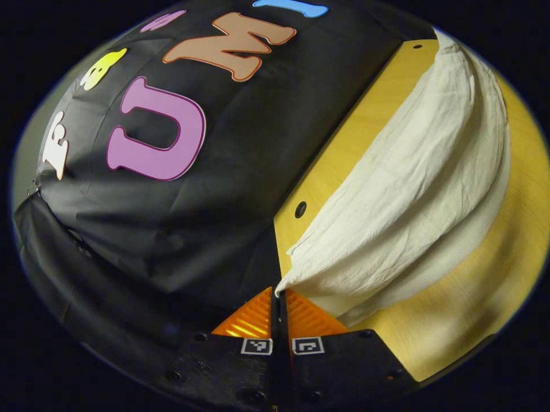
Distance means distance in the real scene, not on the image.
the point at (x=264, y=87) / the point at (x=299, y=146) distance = 22 cm
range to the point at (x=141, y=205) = 45 cm
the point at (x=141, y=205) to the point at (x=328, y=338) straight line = 58 cm
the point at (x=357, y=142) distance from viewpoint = 40 cm
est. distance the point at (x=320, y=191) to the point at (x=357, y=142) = 17 cm
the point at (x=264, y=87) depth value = 38 cm
